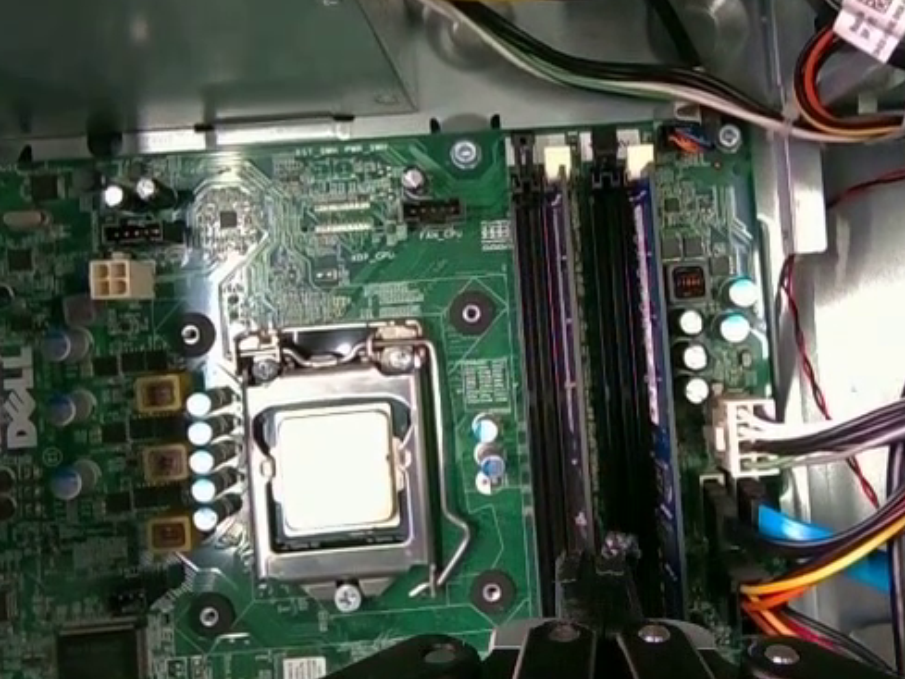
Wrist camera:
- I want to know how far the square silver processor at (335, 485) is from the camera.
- 7.5 inches.
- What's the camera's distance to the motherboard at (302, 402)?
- 7.5 inches.
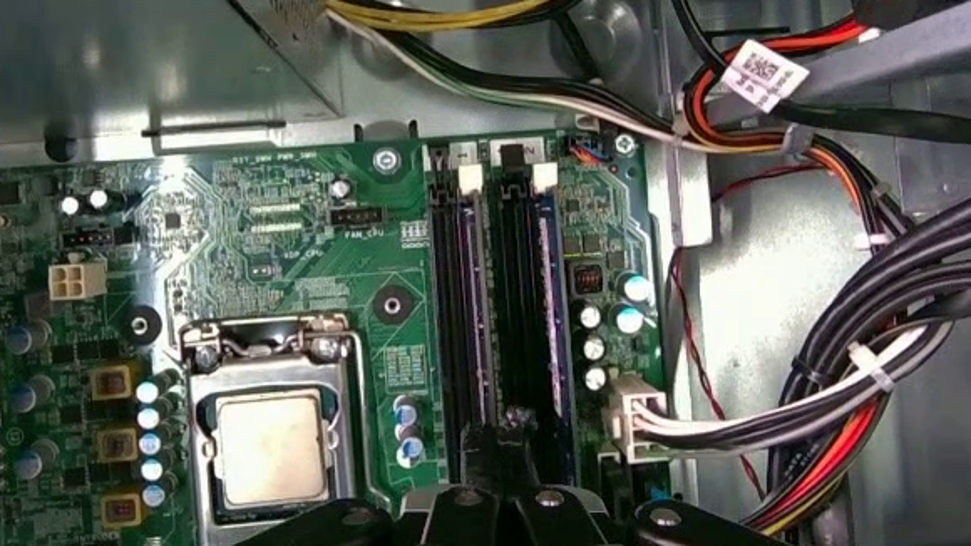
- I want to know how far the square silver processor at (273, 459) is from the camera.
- 7.5 inches.
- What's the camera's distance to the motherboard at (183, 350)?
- 7.6 inches.
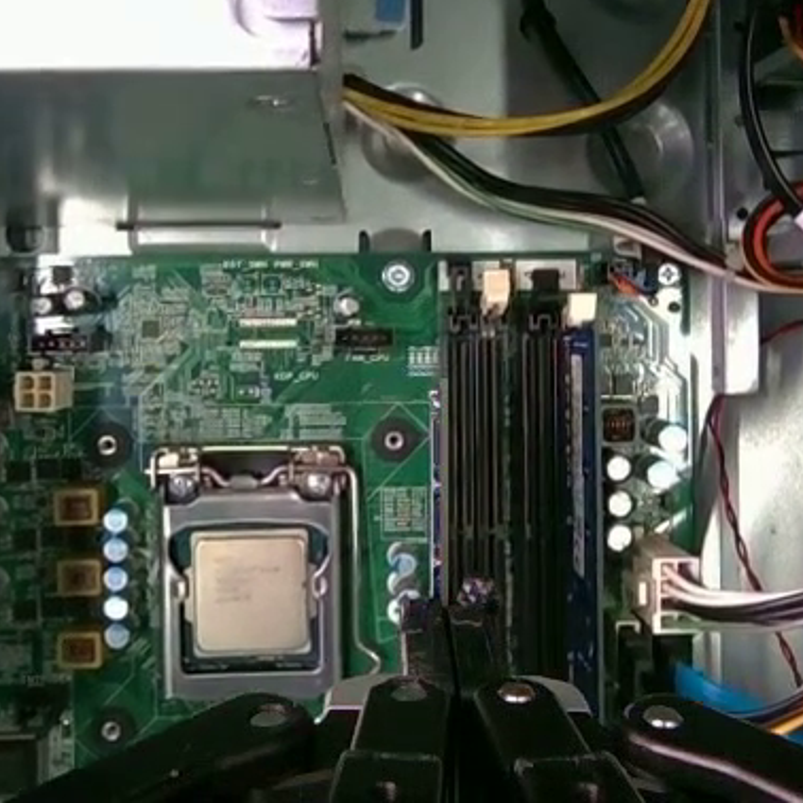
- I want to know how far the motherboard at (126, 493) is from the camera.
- 8.6 inches.
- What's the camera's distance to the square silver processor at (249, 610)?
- 8.5 inches.
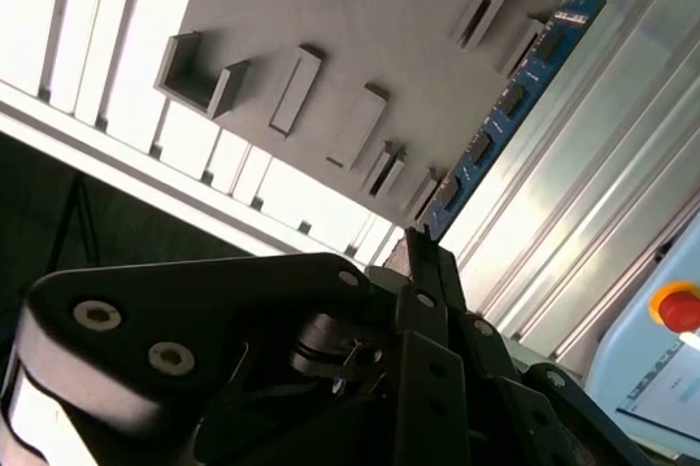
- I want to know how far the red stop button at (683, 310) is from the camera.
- 14.0 inches.
